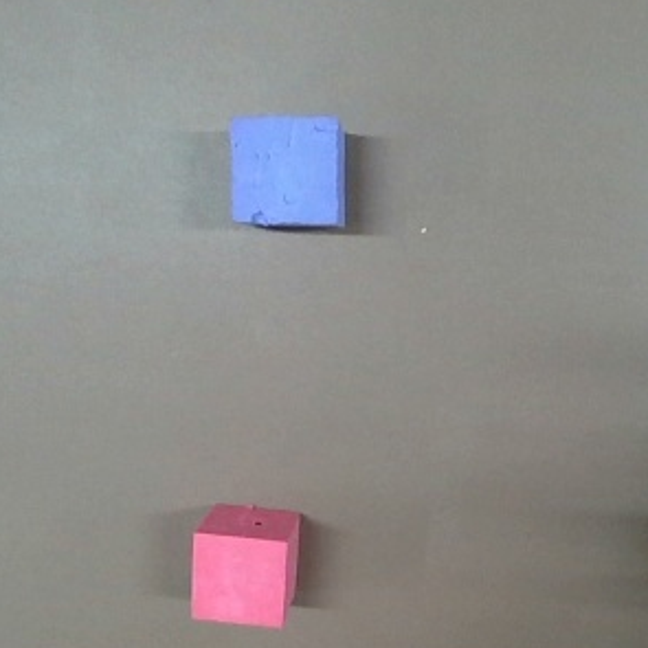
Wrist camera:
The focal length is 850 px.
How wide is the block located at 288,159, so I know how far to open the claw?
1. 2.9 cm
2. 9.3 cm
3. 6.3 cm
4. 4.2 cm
3

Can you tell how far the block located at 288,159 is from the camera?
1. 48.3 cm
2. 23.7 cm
1

